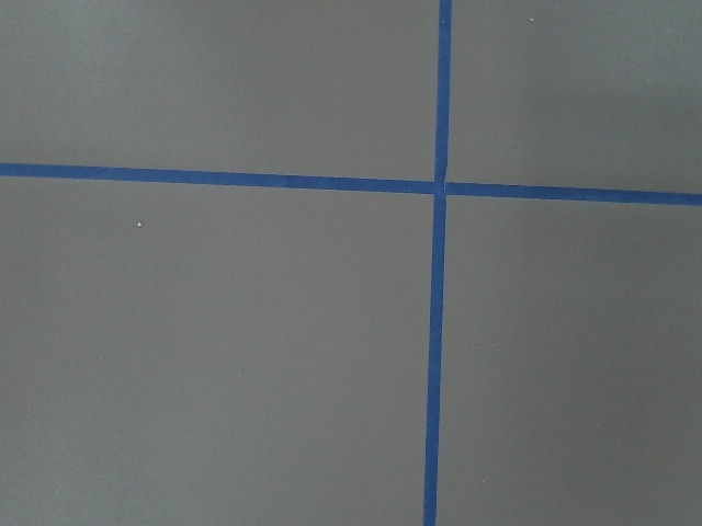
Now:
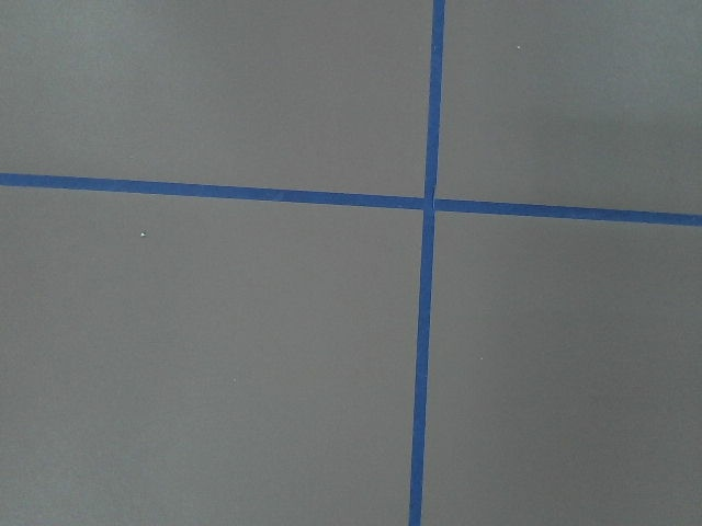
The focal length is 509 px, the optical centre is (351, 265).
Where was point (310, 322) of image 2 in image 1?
[316, 314]
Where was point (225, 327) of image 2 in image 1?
[227, 320]
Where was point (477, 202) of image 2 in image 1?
[491, 185]
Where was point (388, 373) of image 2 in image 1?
[399, 366]
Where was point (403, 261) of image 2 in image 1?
[413, 248]
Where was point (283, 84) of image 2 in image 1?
[284, 64]
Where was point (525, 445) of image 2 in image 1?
[545, 441]
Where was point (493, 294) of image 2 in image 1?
[508, 282]
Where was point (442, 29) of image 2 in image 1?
[451, 2]
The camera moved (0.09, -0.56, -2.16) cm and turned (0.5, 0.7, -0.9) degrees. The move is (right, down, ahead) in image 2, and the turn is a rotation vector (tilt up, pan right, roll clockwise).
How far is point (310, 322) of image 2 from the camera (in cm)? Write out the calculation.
Same point in image 1: (316, 314)
Lens distortion: small
With the camera's turn undone = (316, 314) rotated by (-0.5, -0.7, 0.9) degrees = (309, 318)
Shift in y = 318 - 322 = -4 px, too small to triangulate
Depth ~ 42.0 cm
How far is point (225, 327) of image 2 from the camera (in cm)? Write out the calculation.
Same point in image 1: (227, 320)
Lens distortion: small
With the camera's turn undone = (227, 320) rotated by (-0.5, -0.7, 0.9) degrees = (219, 323)
Shift in x = 219 - 225 = -6 px, too small to triangulate
Depth ~ 41.8 cm
